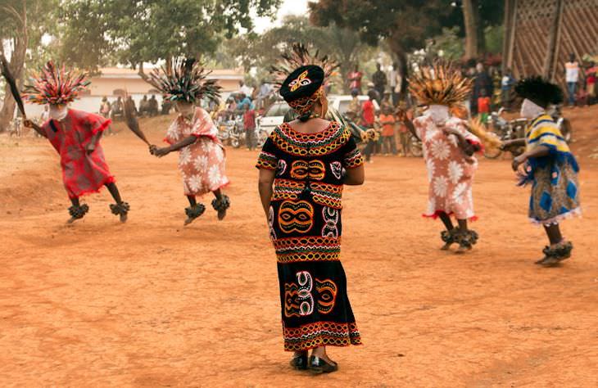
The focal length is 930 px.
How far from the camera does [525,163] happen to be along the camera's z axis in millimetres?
9281

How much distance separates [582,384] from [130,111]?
6.96m

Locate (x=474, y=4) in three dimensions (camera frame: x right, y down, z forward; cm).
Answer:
(590, -637, 3111)

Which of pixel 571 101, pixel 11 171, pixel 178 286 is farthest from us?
pixel 571 101

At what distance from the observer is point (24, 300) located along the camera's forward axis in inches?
301

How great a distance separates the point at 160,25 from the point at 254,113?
1495 centimetres

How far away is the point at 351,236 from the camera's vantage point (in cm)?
1140

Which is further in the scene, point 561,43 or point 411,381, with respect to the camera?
point 561,43

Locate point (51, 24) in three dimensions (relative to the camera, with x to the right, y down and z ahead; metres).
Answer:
(-13.46, -9.23, 50.31)

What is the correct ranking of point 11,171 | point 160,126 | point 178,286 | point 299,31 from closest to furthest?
1. point 178,286
2. point 11,171
3. point 160,126
4. point 299,31

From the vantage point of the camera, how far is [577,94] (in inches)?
1046

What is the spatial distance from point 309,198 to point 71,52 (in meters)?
46.5

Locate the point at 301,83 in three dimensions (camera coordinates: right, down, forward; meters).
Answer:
(0.01, -0.65, 5.41)

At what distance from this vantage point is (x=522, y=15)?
2880 cm

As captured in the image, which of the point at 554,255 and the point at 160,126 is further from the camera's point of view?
the point at 160,126

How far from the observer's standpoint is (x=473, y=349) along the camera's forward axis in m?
5.82

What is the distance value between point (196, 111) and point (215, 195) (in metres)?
1.18

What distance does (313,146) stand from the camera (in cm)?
535

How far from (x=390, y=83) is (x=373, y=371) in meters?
30.7

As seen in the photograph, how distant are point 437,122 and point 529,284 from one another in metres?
2.42

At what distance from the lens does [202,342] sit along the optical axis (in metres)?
6.22

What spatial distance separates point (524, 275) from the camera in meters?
8.64
